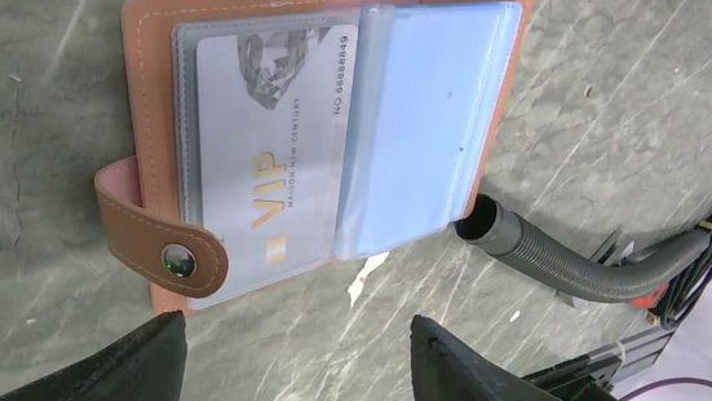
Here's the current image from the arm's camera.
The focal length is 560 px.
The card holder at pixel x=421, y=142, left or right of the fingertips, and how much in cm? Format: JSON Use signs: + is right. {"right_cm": 4.5}
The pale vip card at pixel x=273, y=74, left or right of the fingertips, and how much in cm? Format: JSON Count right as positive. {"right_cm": -0.8}
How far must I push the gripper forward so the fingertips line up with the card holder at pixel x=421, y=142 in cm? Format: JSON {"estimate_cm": 9.0}
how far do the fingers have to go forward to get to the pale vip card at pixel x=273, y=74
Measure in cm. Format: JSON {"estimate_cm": 6.1}
